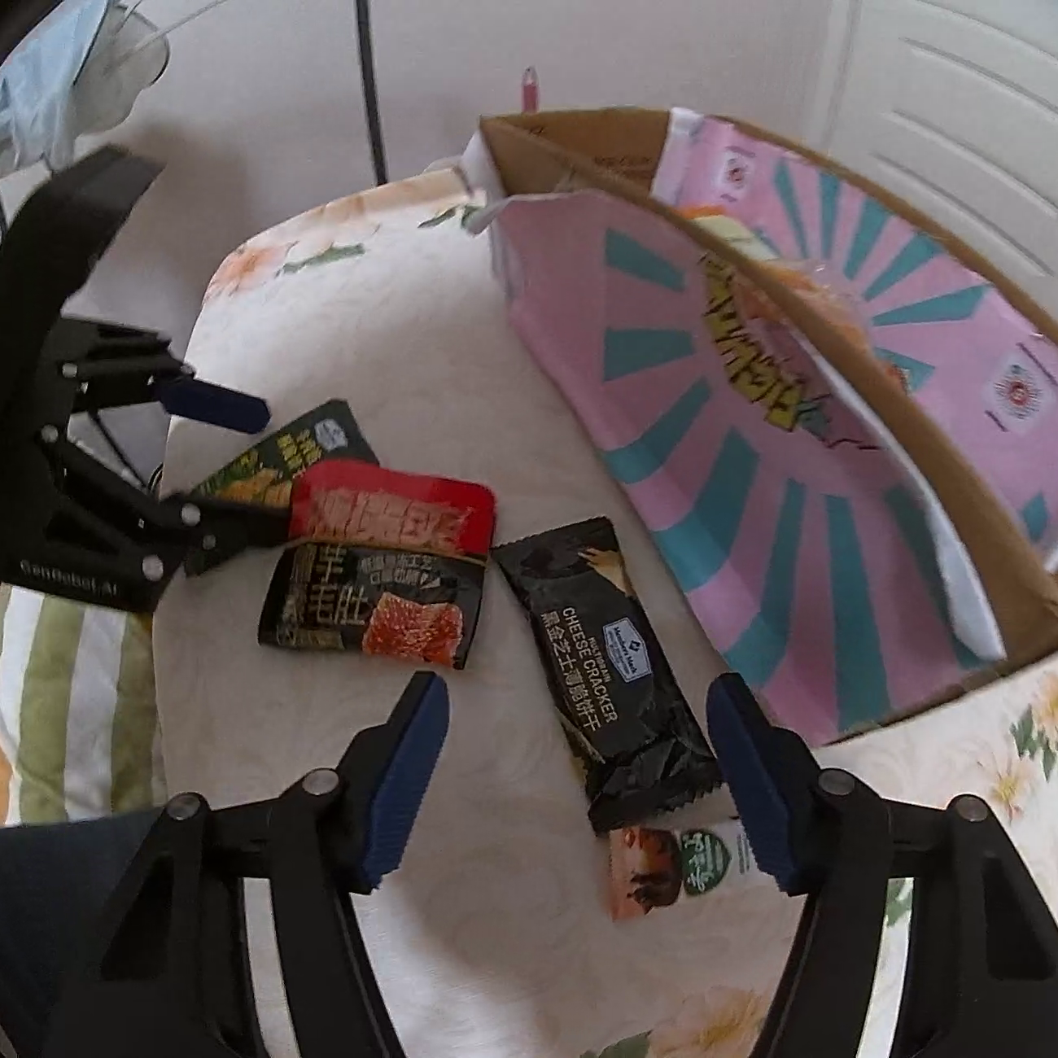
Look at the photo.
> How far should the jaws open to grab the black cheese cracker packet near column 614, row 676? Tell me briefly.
Something like 1.4 inches.
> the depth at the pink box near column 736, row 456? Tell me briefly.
It's about 4.7 inches away.
